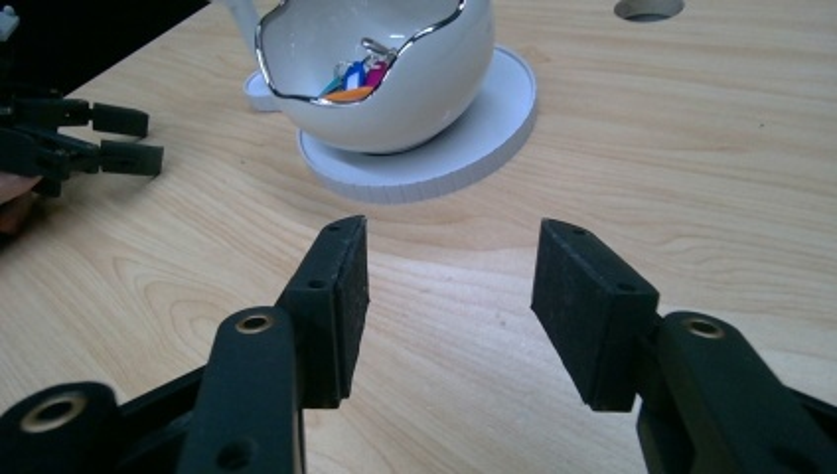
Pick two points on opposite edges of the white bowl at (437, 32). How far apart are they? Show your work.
Physical span: about 12.1 cm
Opposite edges: (265, 77), (482, 77)
Apparent span = 482 - 265 = 217 px
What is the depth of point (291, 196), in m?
0.286
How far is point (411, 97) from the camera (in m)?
0.210
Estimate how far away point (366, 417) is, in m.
0.184
